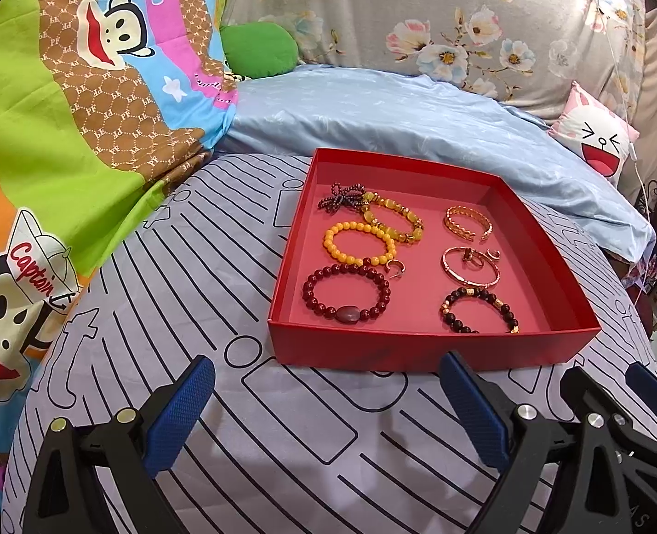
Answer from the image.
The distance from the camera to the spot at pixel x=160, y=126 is 361 mm.
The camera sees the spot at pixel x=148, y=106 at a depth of 328 mm.
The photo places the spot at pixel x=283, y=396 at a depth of 158 mm.
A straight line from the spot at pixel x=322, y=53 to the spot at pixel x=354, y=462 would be 1298 mm long.
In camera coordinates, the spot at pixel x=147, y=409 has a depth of 64 mm.
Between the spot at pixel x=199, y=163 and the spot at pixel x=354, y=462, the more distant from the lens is the spot at pixel x=199, y=163.
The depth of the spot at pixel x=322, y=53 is 943 mm.
